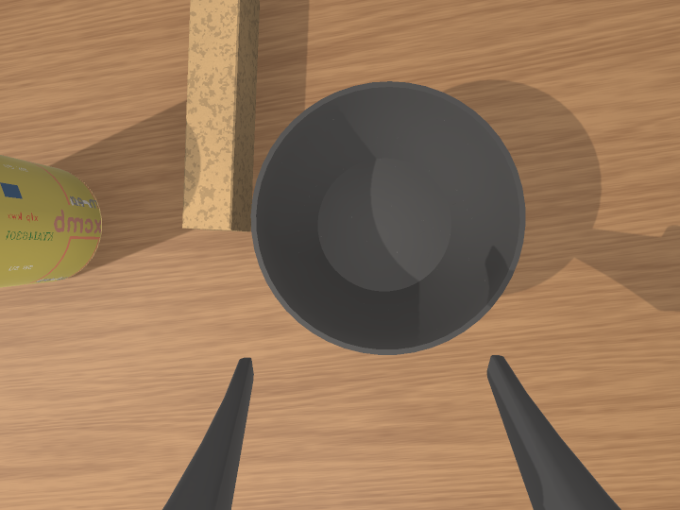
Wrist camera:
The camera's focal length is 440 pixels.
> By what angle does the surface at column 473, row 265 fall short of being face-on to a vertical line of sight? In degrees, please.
~68 degrees
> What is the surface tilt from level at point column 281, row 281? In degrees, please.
~81 degrees
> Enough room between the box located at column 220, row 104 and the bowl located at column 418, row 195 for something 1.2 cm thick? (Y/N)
Y
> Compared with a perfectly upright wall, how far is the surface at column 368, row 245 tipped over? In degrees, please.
~90 degrees
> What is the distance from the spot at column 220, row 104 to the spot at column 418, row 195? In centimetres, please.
~10.9 cm
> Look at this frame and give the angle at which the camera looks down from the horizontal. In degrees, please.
~84 degrees
